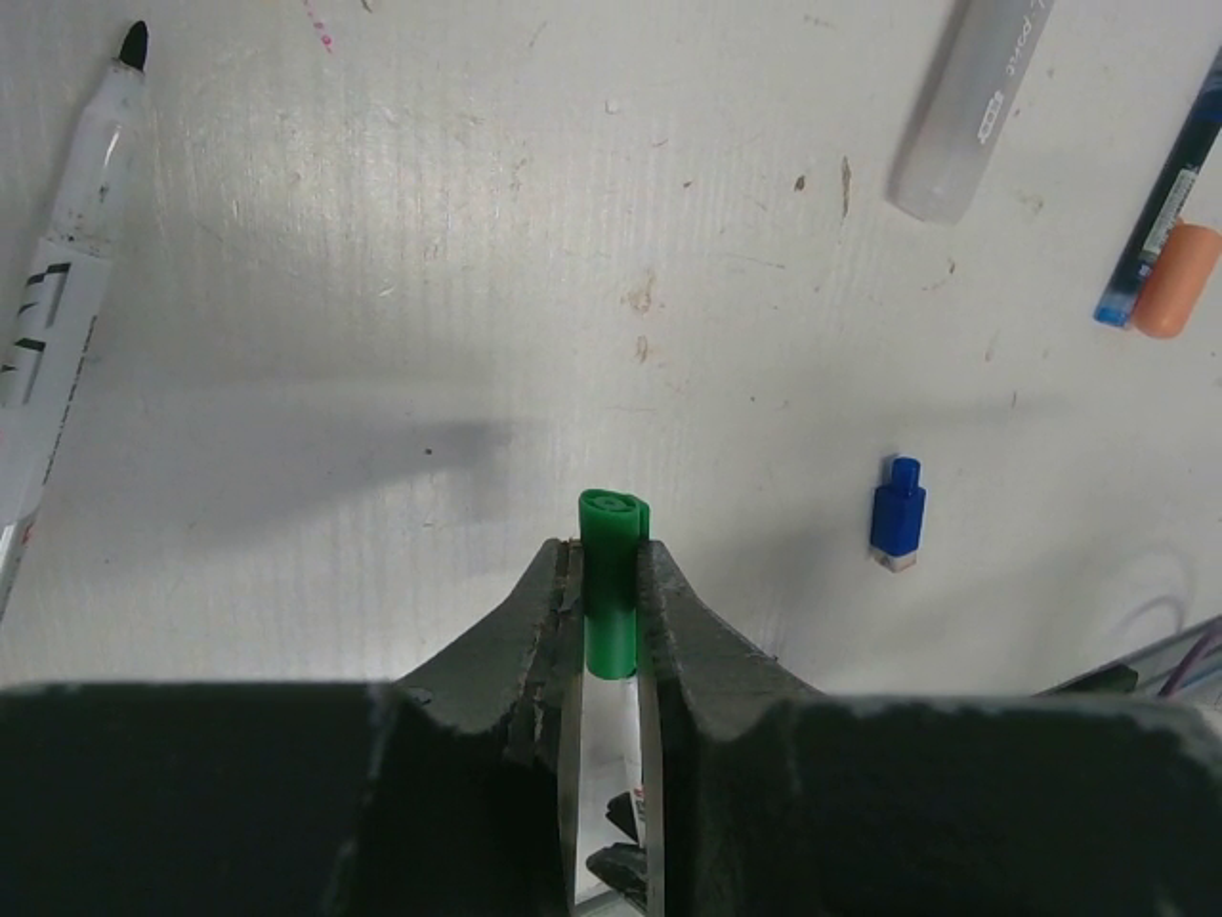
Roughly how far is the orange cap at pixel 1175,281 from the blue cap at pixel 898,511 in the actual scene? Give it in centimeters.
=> 14.6cm
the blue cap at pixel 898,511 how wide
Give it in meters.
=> 0.017m
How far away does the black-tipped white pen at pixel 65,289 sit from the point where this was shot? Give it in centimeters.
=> 11.6cm
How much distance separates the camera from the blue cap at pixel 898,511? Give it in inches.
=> 9.8in
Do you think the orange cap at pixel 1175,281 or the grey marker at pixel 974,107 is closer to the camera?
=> the grey marker
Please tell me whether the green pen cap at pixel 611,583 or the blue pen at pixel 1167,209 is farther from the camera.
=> the blue pen
